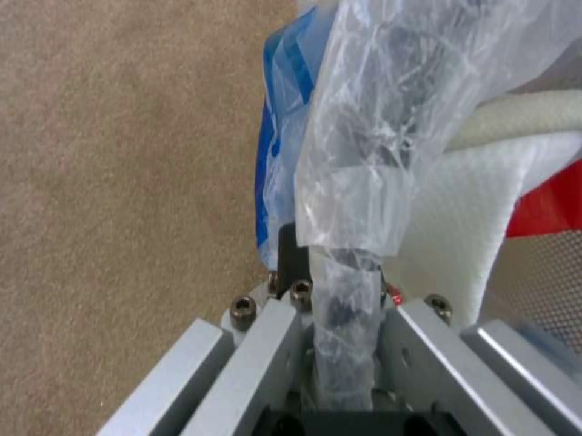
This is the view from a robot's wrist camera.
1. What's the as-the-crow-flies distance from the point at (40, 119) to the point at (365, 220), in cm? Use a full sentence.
Taking depth into account, the point at (40, 119) and the point at (365, 220) are 45.8 centimetres apart.
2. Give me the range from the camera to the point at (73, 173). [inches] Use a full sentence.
The z-distance from the camera to the point at (73, 173) is 14.7 inches.
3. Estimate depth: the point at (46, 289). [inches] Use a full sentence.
The camera sees the point at (46, 289) at a depth of 13.3 inches.
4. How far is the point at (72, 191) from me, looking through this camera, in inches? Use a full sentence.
Along the camera's viewing axis, the point at (72, 191) is 14.5 inches out.
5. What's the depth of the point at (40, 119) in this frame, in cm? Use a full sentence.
Seen from the camera, the point at (40, 119) lies at a depth of 37.8 centimetres.
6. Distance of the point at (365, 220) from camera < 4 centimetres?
nope
